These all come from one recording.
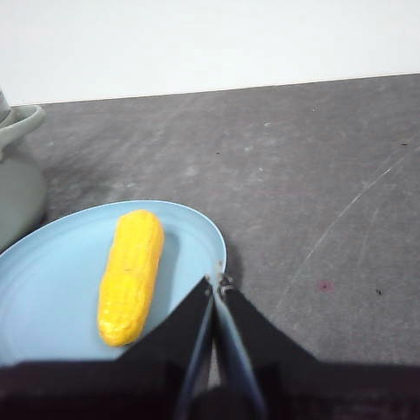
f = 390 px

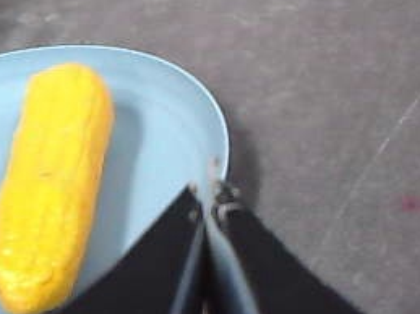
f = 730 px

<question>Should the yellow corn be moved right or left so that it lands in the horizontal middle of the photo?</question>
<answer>Right</answer>
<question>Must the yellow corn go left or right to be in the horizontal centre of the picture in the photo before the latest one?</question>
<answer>Right</answer>
